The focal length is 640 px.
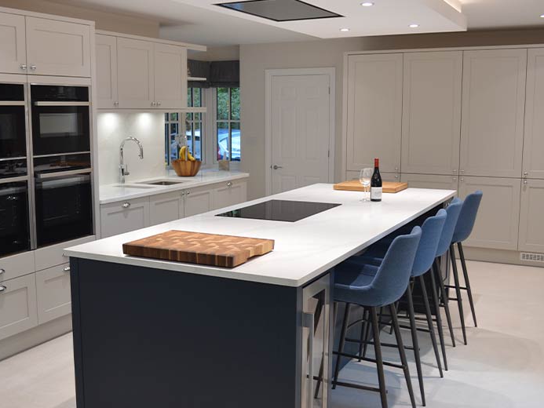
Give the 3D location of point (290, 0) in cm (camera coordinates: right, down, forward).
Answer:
(10, -112, 355)

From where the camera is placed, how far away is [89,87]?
14.7ft

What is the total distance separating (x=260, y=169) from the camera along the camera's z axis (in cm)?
837

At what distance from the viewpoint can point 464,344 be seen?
174 inches

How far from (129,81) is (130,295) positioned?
9.97ft

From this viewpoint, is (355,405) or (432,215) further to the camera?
(432,215)

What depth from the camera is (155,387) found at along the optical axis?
112 inches

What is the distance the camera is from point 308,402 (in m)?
2.68

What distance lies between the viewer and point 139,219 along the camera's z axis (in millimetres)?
5146

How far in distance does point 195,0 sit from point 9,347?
2.47m

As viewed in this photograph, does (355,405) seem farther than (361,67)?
No

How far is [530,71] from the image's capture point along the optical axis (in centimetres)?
638

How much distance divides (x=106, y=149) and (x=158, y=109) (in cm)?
60

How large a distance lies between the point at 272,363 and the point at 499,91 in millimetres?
4870

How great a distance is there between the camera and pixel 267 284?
255 centimetres

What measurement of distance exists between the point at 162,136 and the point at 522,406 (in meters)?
4.22

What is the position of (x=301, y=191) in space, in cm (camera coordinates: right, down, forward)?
(23, -10, 513)

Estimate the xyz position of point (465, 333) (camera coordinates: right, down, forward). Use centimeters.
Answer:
(133, 89, 452)

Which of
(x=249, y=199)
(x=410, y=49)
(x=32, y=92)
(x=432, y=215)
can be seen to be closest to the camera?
(x=32, y=92)

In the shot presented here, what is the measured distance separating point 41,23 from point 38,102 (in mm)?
500

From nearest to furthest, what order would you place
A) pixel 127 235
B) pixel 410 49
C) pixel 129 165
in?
1. pixel 127 235
2. pixel 129 165
3. pixel 410 49

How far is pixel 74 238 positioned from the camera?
4.46 m
